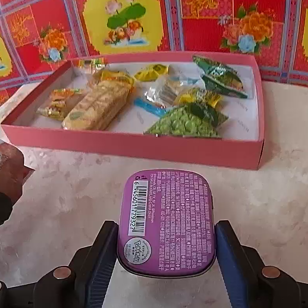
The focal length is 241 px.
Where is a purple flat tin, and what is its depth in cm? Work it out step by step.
Pixel: (166, 219)
Endpoints: (118, 223), (214, 223)
Apparent size = 214 − 118 = 96 px
Actual size ≈ 4.7 cm
Depth = focal length × actual size ÷ apparent size = 241 × 4.7 ÷ 96 = 11.8 cm
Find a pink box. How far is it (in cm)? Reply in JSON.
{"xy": [136, 148], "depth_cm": 20.1}
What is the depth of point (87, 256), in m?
0.086
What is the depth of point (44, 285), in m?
0.066
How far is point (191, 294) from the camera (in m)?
0.130
